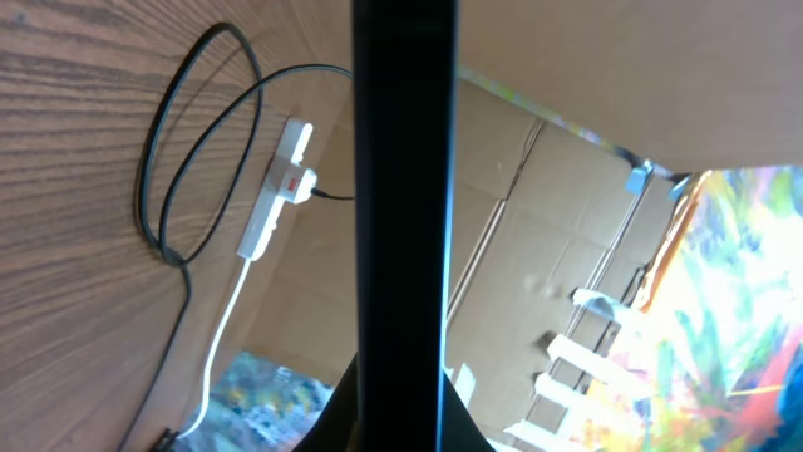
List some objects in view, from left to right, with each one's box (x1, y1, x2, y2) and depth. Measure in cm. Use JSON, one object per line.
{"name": "colorful painting", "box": [174, 352, 332, 452], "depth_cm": 104.5}
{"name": "white power plug", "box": [237, 118, 317, 260], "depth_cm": 53.6}
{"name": "cardboard box", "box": [246, 83, 541, 383], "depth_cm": 101.3}
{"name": "cardboard box", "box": [447, 124, 635, 431], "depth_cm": 99.7}
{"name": "cardboard box", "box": [459, 0, 803, 172], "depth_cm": 56.5}
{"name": "cardboard box", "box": [527, 177, 674, 432], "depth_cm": 101.9}
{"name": "colorful painting", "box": [573, 167, 803, 452], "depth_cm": 107.9}

